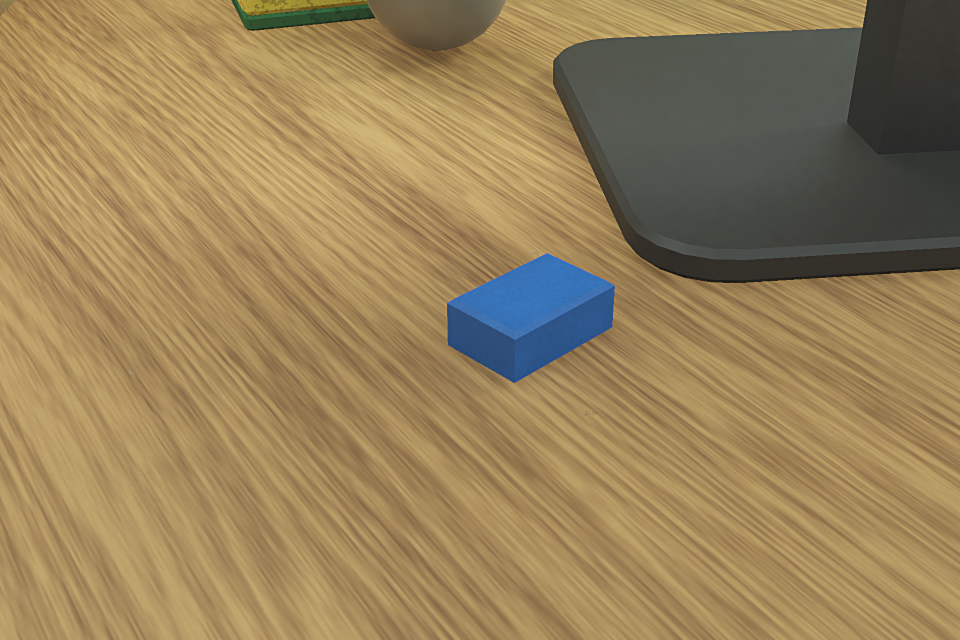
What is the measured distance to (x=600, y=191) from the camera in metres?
0.36

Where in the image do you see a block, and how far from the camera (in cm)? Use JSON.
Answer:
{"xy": [530, 316], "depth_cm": 27.6}

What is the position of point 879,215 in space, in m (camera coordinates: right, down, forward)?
(0.108, -0.028, 0.328)

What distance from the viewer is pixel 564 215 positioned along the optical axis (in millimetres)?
351

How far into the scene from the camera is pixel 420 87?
437mm

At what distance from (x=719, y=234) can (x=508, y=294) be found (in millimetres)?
68

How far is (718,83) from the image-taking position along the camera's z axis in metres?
0.41

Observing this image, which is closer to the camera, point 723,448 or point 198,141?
point 723,448

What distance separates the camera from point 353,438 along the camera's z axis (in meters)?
0.26

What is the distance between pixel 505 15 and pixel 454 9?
7.2cm

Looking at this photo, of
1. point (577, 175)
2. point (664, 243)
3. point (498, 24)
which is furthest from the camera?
point (498, 24)

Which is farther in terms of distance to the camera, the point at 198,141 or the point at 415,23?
the point at 415,23

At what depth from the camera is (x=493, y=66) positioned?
45.5 cm

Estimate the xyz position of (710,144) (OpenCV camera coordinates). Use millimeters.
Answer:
(70, -53, 368)

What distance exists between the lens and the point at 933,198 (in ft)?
1.10

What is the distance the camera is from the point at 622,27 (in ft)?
1.62

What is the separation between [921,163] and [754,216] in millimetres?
65

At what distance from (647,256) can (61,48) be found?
10.69 inches
